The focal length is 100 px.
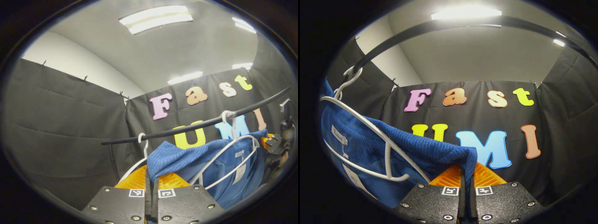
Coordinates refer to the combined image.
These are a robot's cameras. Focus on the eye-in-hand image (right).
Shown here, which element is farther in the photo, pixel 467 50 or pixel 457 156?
pixel 467 50

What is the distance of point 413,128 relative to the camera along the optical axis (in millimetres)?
823

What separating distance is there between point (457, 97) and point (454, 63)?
5.538ft

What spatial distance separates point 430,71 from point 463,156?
2736 mm

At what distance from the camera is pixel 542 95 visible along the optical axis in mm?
634

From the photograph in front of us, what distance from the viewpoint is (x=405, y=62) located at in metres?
2.034

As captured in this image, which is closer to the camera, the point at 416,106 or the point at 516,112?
the point at 516,112

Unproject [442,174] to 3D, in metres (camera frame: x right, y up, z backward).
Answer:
(-0.011, -0.080, -0.094)

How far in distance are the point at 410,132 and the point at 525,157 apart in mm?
901

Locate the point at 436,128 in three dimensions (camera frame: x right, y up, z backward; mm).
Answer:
(-98, -142, -764)

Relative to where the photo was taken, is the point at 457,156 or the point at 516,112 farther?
the point at 516,112

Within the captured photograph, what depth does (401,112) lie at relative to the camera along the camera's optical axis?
0.964 m

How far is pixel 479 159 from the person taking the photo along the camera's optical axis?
1.664ft

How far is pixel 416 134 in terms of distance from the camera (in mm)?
778

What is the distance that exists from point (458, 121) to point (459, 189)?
0.687m

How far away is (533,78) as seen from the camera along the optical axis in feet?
6.424

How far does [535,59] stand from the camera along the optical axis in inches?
52.29

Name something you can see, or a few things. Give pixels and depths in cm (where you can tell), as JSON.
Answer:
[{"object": "ceiling lamp", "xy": [467, 13]}, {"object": "ribbed blue garment", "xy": [429, 149], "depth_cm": 11.6}, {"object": "curved black clothes rail", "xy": [442, 26]}]
